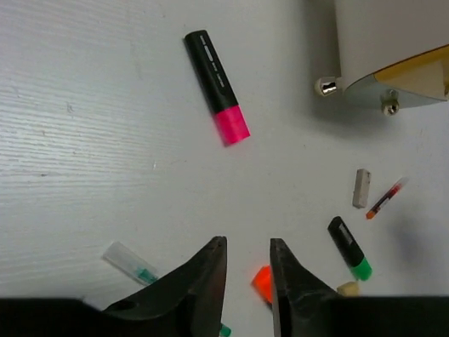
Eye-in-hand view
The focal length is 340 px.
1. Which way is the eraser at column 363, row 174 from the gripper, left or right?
To center on the eraser at column 363, row 174, the arm must translate right.
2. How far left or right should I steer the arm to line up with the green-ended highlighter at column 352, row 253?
With respect to the gripper tips, the lateral displacement of the green-ended highlighter at column 352, row 253 is 129 millimetres right.
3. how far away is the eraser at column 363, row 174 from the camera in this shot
From the lens, the eraser at column 363, row 174 is about 479 millimetres away.
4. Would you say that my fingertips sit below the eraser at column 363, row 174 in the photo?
Yes.
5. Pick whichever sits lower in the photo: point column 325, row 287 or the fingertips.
In the photo, point column 325, row 287 appears lower than the fingertips.
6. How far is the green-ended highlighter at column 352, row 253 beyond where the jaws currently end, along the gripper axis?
The fingertips would draw level with the green-ended highlighter at column 352, row 253 after a forward move of 156 millimetres.
